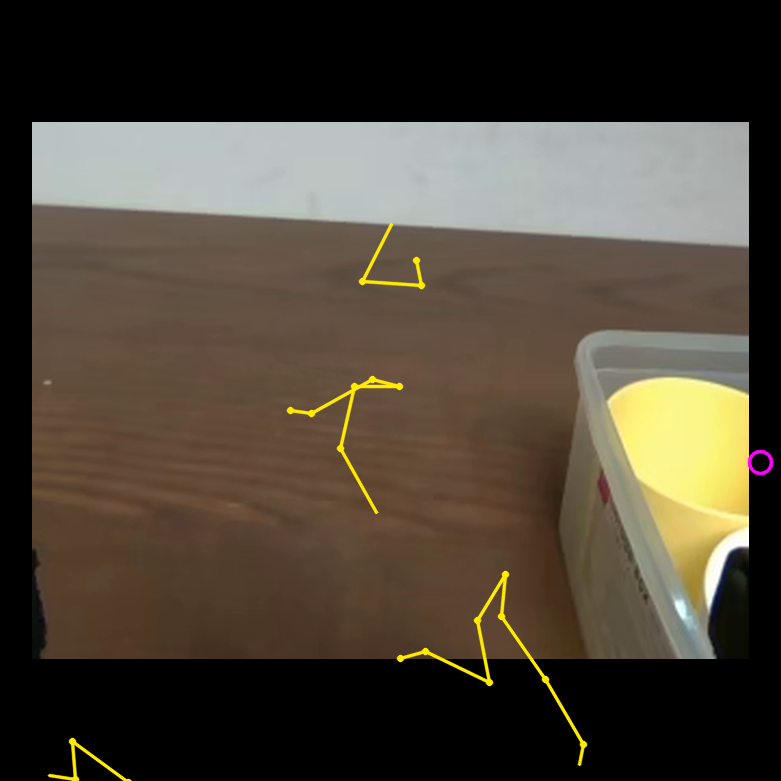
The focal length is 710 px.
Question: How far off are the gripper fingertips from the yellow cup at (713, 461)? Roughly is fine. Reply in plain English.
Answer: roughly 0.23 m

